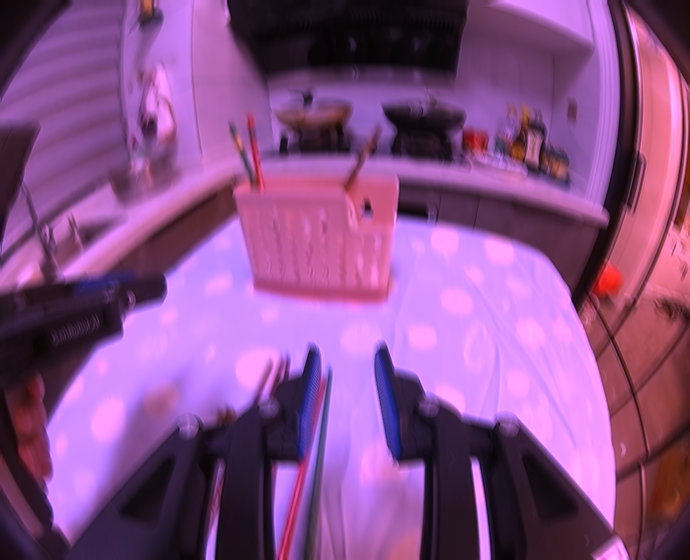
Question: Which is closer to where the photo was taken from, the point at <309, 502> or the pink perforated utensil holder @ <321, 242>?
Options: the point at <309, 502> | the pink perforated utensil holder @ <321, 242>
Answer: the point at <309, 502>

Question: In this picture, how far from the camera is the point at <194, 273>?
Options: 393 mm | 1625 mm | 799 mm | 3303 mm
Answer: 393 mm

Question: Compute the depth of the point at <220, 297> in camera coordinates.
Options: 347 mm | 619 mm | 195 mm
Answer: 347 mm

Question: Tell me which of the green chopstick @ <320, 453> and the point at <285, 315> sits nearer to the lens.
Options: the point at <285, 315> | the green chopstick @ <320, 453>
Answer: the green chopstick @ <320, 453>

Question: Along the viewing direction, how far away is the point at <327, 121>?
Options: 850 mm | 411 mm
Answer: 850 mm

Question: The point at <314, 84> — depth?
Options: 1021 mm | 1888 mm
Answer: 1021 mm

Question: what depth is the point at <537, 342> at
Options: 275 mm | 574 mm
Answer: 275 mm

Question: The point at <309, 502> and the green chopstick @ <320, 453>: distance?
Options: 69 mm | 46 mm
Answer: 46 mm

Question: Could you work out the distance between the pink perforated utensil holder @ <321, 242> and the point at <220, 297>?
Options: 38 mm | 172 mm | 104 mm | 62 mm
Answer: 172 mm

